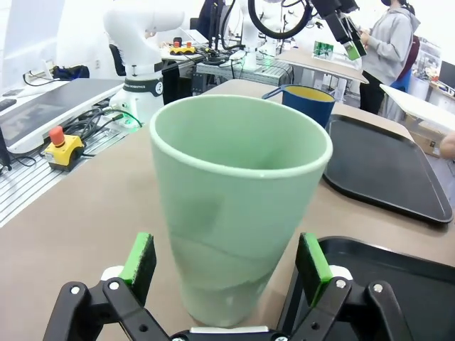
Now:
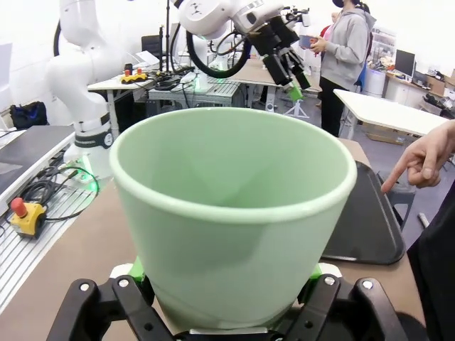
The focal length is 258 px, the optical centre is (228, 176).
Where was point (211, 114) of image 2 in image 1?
moved
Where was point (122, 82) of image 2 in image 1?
[171, 52]
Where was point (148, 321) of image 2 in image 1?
on the gripper
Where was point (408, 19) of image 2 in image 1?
out of view
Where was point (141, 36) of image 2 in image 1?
[190, 18]
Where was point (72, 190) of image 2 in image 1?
[113, 134]
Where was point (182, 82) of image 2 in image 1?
[231, 59]
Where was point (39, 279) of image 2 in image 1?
[68, 186]
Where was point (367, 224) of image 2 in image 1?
[416, 187]
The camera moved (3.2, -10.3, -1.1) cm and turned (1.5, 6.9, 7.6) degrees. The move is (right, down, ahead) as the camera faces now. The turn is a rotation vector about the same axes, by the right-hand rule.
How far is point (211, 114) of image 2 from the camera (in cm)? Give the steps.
In image 1: it moved, so can't triangulate
Estimated depth ≈ 12.2 cm
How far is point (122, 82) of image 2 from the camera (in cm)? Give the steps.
In image 1: (171, 52)
Lens distortion: too large to triangulate
Estimated depth ≈ 172.6 cm
